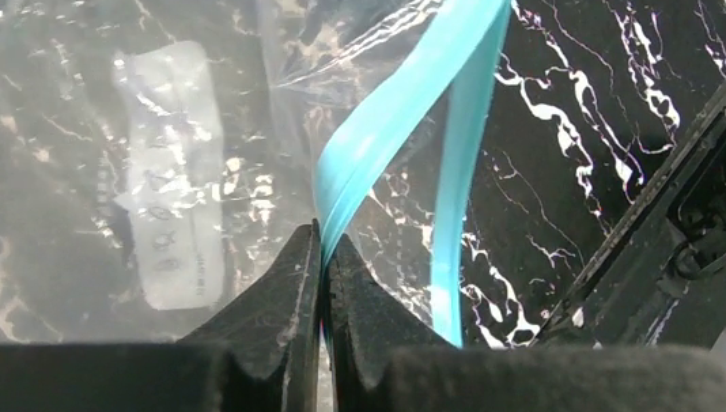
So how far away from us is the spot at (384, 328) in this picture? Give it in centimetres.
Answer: 8.7 cm
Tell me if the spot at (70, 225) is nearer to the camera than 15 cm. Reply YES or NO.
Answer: NO
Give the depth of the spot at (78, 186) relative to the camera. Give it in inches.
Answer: 11.3 in
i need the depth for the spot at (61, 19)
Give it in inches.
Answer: 11.3 in
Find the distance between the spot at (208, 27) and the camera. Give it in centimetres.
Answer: 32.3 cm
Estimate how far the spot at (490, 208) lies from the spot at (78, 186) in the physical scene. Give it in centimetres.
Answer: 25.5 cm
